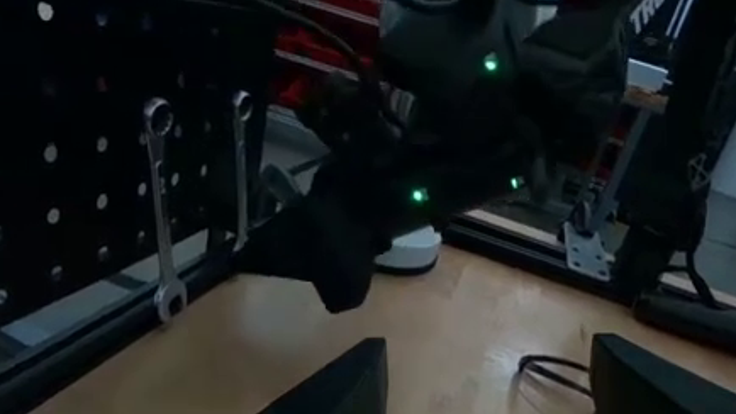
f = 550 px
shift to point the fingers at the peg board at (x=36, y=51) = Left: 18.6 cm and up: 6.3 cm
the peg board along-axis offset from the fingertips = 15.7 cm
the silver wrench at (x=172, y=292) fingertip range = 30.7 cm
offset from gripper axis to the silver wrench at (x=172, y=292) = Left: 18.4 cm and down: 8.2 cm
